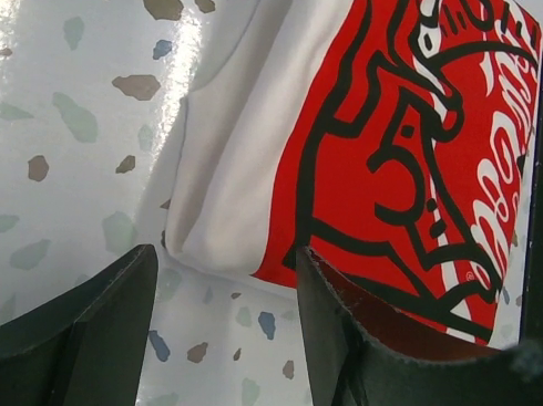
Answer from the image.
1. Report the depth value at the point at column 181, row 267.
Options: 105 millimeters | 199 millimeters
199 millimeters
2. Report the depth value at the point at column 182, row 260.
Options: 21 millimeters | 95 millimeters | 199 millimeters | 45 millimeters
199 millimeters
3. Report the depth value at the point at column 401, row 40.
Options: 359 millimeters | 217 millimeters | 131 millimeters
217 millimeters
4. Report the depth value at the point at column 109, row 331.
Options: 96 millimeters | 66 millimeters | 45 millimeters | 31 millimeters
96 millimeters
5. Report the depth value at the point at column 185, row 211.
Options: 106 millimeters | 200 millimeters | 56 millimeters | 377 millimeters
200 millimeters
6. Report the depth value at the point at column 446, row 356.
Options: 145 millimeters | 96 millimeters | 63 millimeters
63 millimeters
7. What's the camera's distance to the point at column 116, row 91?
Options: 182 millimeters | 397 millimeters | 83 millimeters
182 millimeters
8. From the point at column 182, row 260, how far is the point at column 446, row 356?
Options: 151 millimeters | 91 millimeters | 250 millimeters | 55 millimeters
151 millimeters
